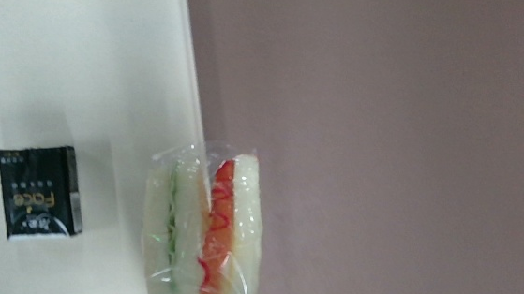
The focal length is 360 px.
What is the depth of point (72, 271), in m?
0.317
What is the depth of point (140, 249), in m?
0.313
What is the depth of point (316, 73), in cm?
31.7
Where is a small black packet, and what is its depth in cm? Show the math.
Position in the image: (39, 192)
Endpoints: (35, 148), (44, 236)
Size in the image = sqrt((44 - 35)^2 + (236 - 148)^2) = 88 px
Real size ≈ 7.0 cm
Depth = focal length * real size / size in the image = 360 * 7.0 / 88 = 28.6 cm
